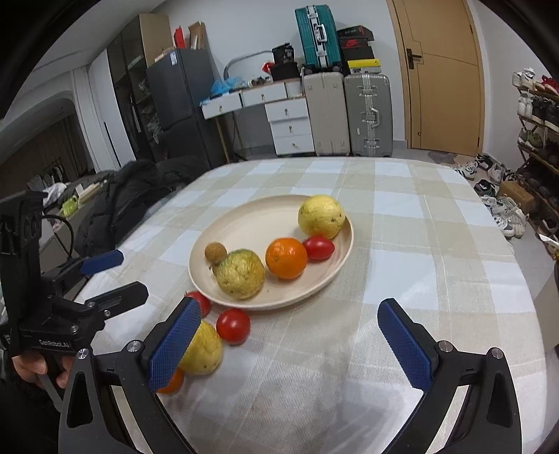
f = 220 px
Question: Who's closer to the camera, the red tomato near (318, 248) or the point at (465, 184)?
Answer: the red tomato near (318, 248)

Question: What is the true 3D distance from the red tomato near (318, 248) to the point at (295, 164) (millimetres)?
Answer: 358 millimetres

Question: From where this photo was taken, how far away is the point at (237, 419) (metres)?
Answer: 0.126 metres

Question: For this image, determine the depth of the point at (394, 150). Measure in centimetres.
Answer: 189.8 centimetres

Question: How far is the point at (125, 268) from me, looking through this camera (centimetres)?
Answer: 32.0 centimetres

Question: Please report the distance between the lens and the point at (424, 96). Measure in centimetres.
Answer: 144.7 centimetres

